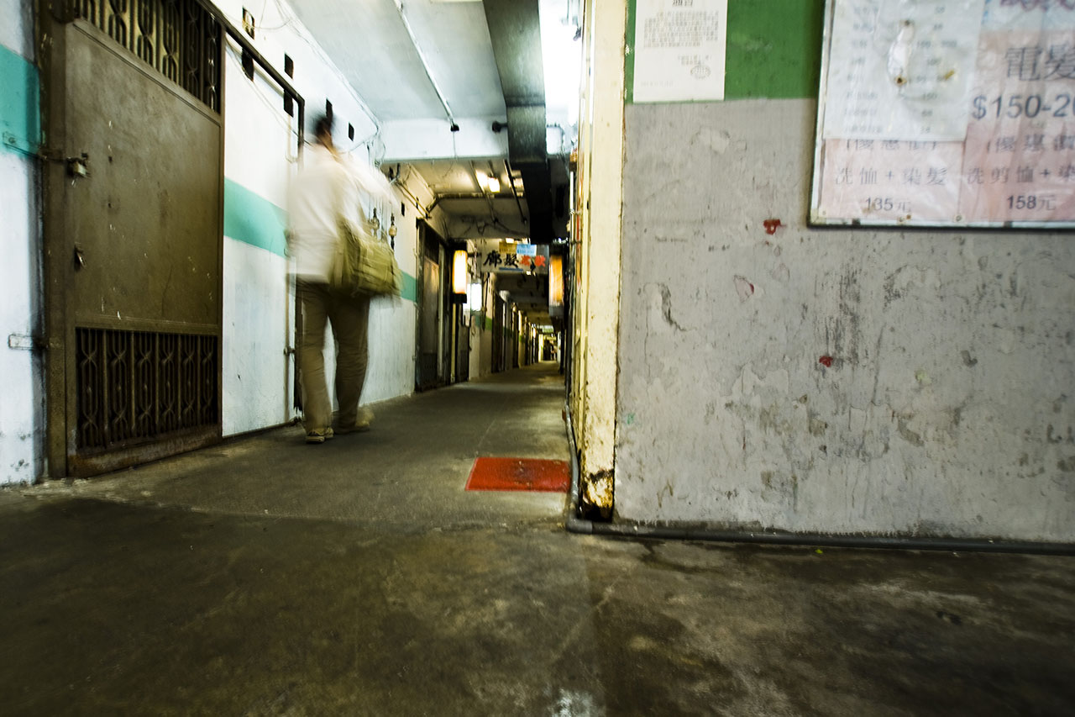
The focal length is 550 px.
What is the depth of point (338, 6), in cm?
386.3
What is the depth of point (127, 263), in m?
2.641
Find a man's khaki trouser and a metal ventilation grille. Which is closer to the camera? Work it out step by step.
Man's khaki trouser: pixel (346, 355), depth ~ 342.7 cm
Metal ventilation grille: pixel (143, 386), depth ~ 274.5 cm
Compare the depths: 274.5 < 342.7
Closer: metal ventilation grille
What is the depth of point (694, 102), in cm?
204.8
